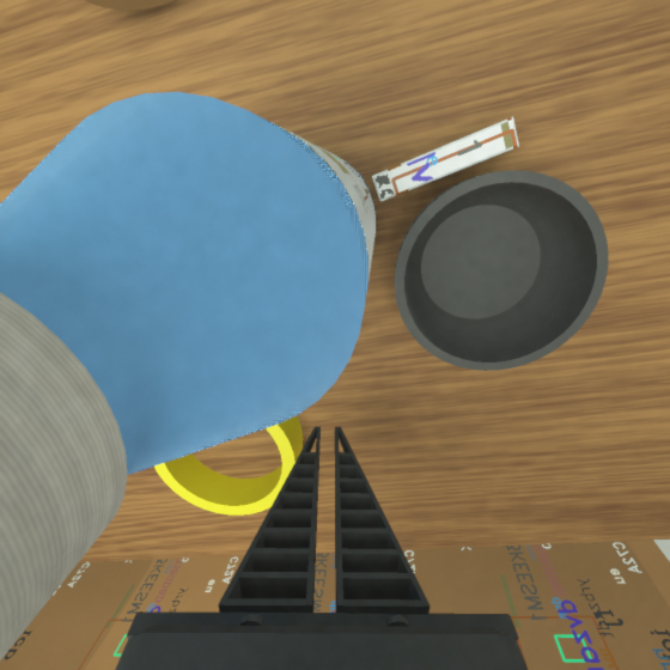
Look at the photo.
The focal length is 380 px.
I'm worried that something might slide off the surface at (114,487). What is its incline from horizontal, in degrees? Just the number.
90
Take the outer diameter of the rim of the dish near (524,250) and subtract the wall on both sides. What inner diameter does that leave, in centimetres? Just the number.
7.6
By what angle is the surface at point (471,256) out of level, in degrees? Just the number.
0
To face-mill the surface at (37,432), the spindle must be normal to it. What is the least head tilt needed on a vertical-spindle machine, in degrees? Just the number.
90
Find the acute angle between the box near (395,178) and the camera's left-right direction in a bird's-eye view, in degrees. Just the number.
21
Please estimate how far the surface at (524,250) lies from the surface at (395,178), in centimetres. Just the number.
7.7
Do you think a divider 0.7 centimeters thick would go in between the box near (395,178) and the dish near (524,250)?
No.
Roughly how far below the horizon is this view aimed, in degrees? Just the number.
67
